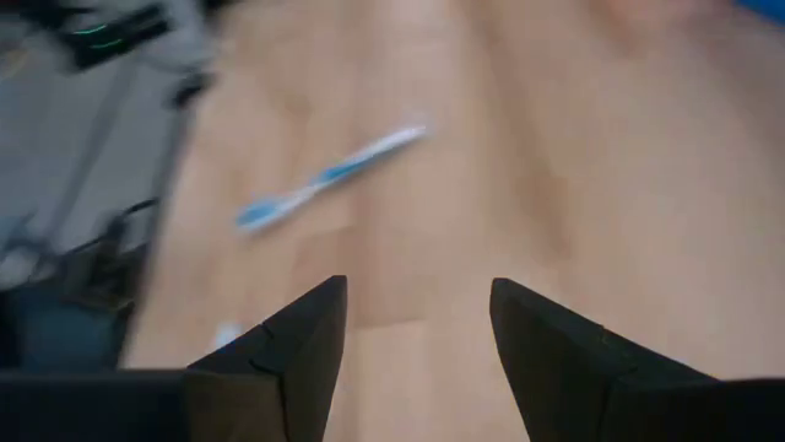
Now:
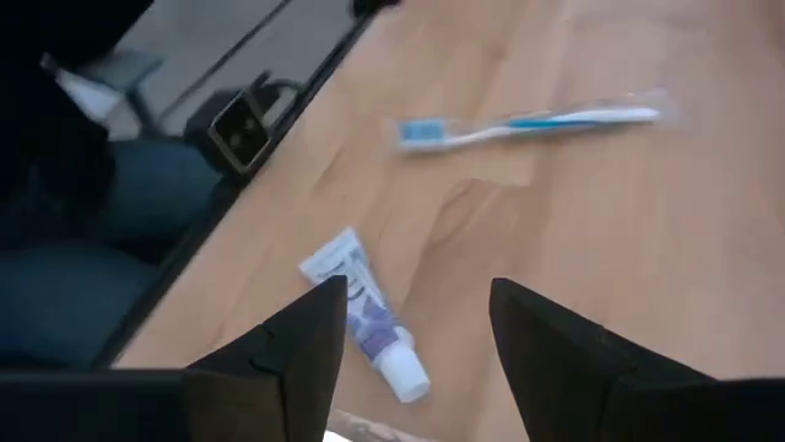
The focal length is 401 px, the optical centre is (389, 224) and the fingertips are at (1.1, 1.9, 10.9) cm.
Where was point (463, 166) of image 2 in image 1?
[299, 227]
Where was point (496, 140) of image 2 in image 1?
[318, 195]
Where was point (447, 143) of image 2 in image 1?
[282, 211]
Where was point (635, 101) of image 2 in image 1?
[407, 123]
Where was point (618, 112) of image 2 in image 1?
[397, 137]
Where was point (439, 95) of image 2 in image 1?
[265, 170]
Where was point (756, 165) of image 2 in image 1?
[490, 151]
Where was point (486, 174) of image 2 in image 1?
[317, 227]
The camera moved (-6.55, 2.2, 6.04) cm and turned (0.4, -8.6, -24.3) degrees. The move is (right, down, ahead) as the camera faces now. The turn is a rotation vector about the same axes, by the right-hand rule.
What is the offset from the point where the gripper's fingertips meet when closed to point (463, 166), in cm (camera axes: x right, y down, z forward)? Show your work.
Same point in image 1: (299, 227)
Lens distortion: small
Without the rotation = (299, 227) rotated by (-0.4, 8.6, 24.3) degrees = (365, 206)
Disparity in x = 365 - 463 = -98 px
Pixels from centre = 365 - 389 = -24 px
Depth = (focal length * move right - pixels from centre * move ahead) / disparity = (401 * (-6.55) - (-24) * 6.04) / (-98) = (-2626.55 - (-144.96)) / (-98) = -2481.59 / (-98) = 25.3 cm
Right of the camera = (x - centre x) * depth / focal length = (463 - 389) * 25.3 / 401 = 4.7 cm
Down from the camera = (y - centre y) * depth / focal length = (166 - 224) * 25.3 / 401 = -3.7 cm
Offset = (right, down, depth) - fingertips = (4.7, -3.7, 25.3) - (1.1, 1.9, 10.9) = (3.6, -5.6, 14.4) cm
Would closing now pinch that exact spot? no
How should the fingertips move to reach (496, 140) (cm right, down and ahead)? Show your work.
Same point in image 1: (318, 195)
Lens distortion: small
Without the rotation = (318, 195) rotated by (-0.4, 8.6, 24.3) degrees = (394, 184)
Disparity in x = 394 - 496 = -102 px
Pixels from centre = 394 - 389 = 5 px
Depth = (focal length * move right - pixels from centre * move ahead) / disparity = (401 * (-6.55) - 5 * 6.04) / (-102) = (-2626.55 - 30.2) / (-102) = -2656.75 / (-102) = 26.0 cm
Right of the camera = (x - centre x) * depth / focal length = (496 - 389) * 26.0 / 401 = 6.9 cm
Down from the camera = (y - centre y) * depth / focal length = (140 - 224) * 26.0 / 401 = -5.4 cm
Offset = (right, down, depth) - fingertips = (6.9, -5.4, 26.0) - (1.1, 1.9, 10.9) = (5.8, -7.3, 15.1) cm
Would closing now pinch that exact spot? no
